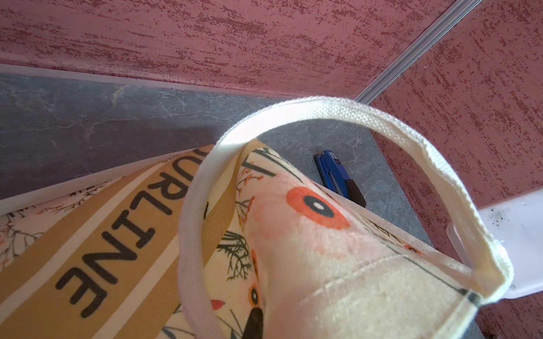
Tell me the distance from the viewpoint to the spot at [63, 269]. 16.7 cm
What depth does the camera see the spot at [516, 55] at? 56.7 cm
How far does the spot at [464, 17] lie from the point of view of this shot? 63.0 cm
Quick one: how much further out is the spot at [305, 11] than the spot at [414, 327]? 38.1 cm
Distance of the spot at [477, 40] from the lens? 61.5 cm
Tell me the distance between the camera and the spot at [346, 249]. 9.0 cm
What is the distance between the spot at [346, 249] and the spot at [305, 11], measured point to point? 46.4 cm
